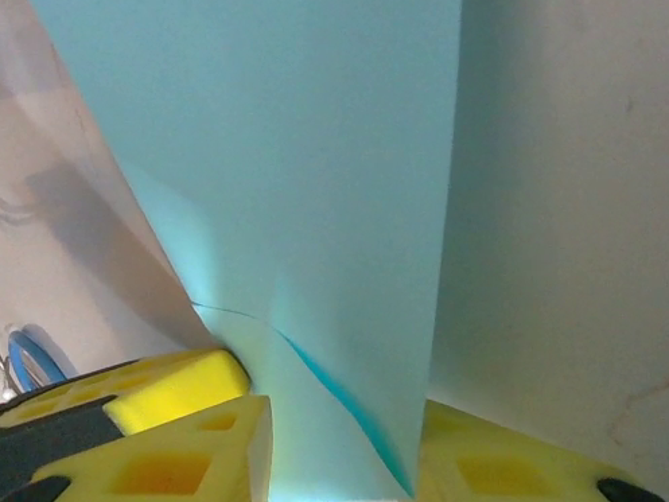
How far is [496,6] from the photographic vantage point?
6.1 centimetres

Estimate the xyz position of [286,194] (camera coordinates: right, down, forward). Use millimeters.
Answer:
(-9, -11, 98)

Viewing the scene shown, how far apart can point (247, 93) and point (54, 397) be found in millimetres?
109

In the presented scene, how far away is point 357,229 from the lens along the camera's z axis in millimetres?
89

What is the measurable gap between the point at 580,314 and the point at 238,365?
0.340 ft

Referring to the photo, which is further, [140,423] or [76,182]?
[76,182]

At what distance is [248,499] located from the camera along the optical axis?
7.6cm

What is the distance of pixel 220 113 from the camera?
10.1 centimetres

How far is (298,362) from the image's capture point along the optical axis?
0.121m

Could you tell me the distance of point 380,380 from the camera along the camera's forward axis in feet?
0.324

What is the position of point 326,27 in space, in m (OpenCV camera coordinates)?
(-0.001, -0.032, 0.074)

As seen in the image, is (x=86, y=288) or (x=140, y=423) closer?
(x=140, y=423)

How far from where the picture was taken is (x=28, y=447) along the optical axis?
0.398 feet

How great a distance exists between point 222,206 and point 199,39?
0.036 metres

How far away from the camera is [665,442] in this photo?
7.3cm

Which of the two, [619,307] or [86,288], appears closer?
[619,307]

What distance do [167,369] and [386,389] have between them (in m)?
0.073

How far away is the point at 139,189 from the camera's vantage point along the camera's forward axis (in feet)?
0.482

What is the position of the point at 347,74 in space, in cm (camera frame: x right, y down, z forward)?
(0.2, -2.5, 7.6)

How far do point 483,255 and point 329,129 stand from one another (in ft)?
0.100

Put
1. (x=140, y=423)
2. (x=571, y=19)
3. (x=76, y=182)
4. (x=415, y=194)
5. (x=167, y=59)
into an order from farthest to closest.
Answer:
(x=76, y=182) → (x=140, y=423) → (x=167, y=59) → (x=415, y=194) → (x=571, y=19)

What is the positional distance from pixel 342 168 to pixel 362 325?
0.030 metres

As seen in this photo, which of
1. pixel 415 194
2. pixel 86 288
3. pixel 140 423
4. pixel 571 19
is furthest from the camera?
pixel 86 288
